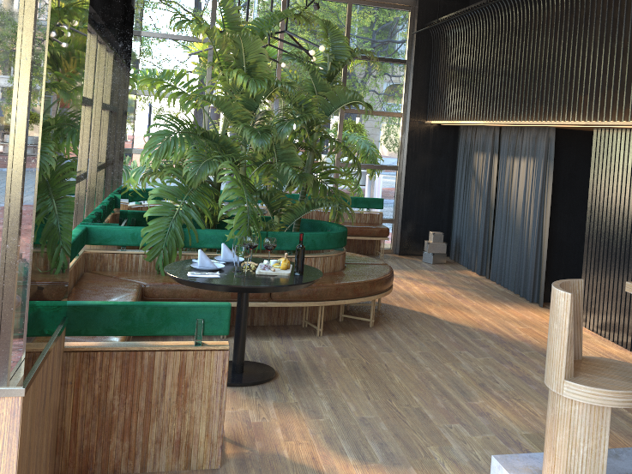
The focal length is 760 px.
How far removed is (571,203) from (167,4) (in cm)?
617

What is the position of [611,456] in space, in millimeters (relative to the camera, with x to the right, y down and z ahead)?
(1600, 1191, 4100)

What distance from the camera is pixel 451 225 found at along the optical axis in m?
11.6

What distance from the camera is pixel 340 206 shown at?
745 cm

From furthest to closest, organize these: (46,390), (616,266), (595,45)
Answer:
(616,266) → (595,45) → (46,390)

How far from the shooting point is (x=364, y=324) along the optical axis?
24.0ft

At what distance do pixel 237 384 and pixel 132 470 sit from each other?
1.38 m

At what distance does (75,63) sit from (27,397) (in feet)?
4.66

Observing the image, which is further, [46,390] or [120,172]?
[120,172]

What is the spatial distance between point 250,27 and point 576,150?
3928 millimetres

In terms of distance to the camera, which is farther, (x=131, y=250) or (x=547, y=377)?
(x=131, y=250)

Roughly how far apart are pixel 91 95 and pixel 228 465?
12.2 feet

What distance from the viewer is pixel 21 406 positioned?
301 centimetres

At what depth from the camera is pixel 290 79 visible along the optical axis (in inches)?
438

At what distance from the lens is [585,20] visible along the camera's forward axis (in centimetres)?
665

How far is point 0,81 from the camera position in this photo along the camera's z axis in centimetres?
283

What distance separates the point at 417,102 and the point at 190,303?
780 centimetres

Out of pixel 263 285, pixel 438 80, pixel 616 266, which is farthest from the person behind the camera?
pixel 438 80

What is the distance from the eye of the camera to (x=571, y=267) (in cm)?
868

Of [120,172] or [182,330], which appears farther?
[120,172]

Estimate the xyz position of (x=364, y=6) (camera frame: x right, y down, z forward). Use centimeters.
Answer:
(69, -345, 1114)

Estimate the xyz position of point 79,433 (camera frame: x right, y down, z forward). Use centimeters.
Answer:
(-113, 94, 407)

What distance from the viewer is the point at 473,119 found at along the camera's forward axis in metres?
9.43
